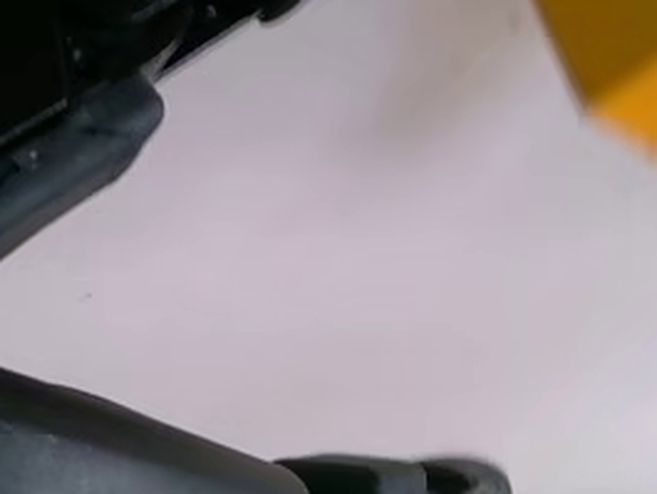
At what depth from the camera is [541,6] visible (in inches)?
10.21

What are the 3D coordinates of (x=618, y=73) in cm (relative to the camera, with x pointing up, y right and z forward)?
(4.1, 6.7, 23.4)

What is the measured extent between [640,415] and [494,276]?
0.818 ft

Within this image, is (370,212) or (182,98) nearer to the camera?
(182,98)

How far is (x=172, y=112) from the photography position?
35.3 cm

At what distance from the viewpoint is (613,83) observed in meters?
0.235

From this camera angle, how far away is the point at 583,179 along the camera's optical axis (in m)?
0.438

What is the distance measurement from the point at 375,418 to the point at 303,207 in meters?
0.240

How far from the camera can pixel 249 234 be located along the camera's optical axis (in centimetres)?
42.6

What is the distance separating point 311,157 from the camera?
0.390 metres

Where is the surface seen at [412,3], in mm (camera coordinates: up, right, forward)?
(82, 28, 332)

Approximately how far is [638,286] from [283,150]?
23.8 cm

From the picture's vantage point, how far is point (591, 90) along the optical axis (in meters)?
0.239

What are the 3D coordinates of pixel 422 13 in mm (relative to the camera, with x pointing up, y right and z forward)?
(79, 32, 336)

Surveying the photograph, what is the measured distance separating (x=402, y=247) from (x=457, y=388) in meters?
0.172

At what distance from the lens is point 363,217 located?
1.420 feet

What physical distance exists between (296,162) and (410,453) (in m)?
0.343

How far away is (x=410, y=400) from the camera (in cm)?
60.5

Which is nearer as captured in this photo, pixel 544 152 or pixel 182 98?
pixel 182 98

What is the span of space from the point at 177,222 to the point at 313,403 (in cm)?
21.1
